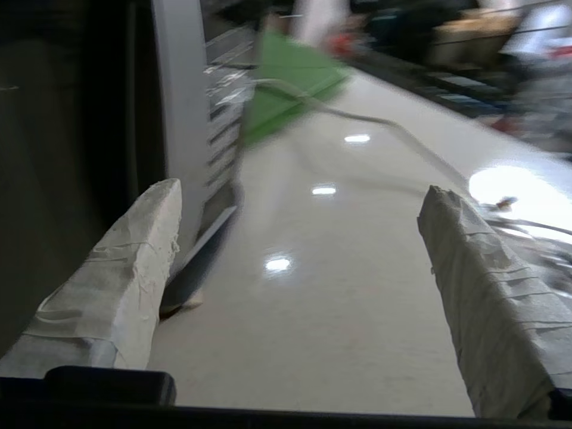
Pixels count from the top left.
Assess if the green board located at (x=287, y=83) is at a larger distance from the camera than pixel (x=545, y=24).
nope
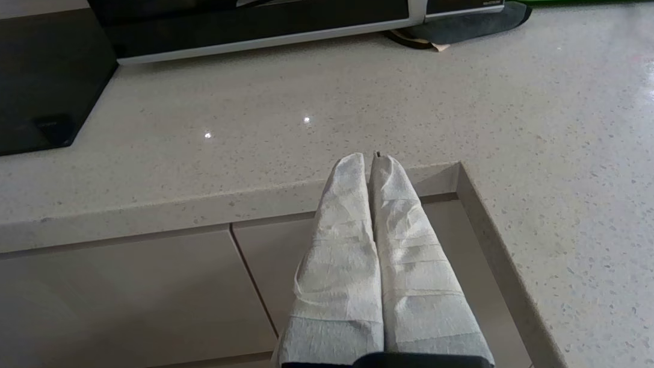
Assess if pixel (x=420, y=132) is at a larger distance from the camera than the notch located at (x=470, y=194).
yep
